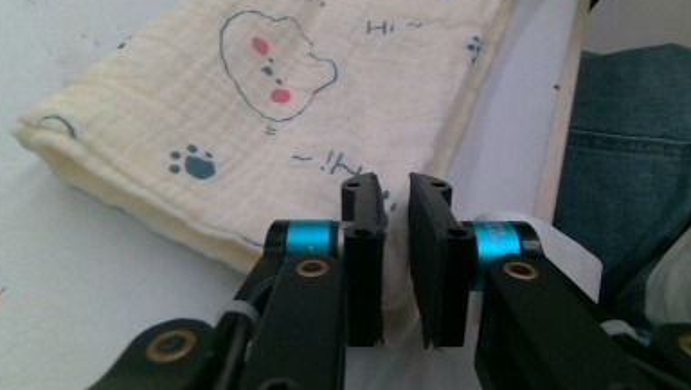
point column 470, row 234 camera depth ... 7.5 cm
estimated depth of point column 29, row 317 ... 11.8 cm
point column 688, row 85 compared to point column 362, row 304, nearer ... Point column 362, row 304
farther from viewpoint point column 74, row 272 vs point column 412, row 232 ... Point column 74, row 272
